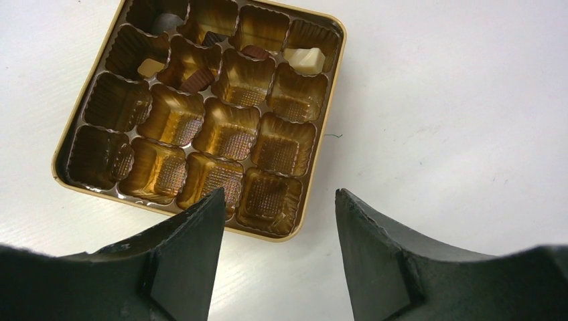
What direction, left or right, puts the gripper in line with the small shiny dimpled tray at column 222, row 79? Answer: Left, as far as I can tell.
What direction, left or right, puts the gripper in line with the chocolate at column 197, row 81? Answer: Left, as far as I can tell.
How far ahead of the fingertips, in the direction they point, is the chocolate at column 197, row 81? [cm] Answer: 12.1cm in the pointing direction.
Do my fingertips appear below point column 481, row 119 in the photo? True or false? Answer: True.
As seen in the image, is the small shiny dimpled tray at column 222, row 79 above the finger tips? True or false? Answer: True.
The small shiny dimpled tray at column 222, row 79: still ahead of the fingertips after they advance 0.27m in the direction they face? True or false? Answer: false
